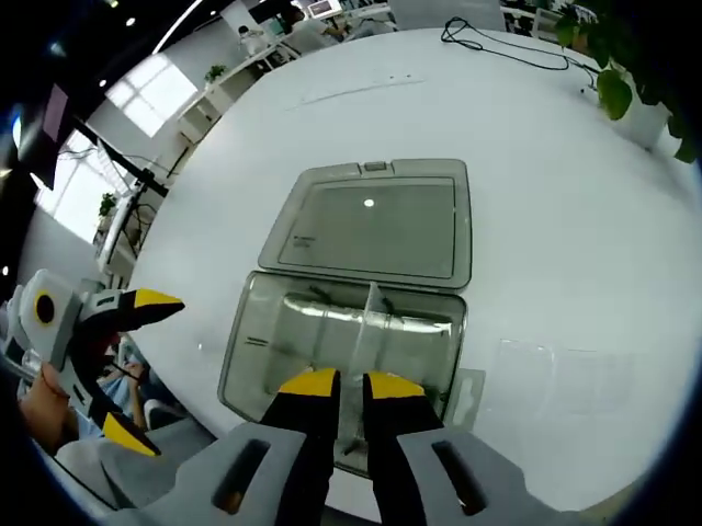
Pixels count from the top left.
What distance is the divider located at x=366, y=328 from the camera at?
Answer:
0.130 m
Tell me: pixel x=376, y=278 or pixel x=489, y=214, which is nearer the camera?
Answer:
pixel x=376, y=278
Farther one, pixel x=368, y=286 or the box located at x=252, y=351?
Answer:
the box located at x=252, y=351
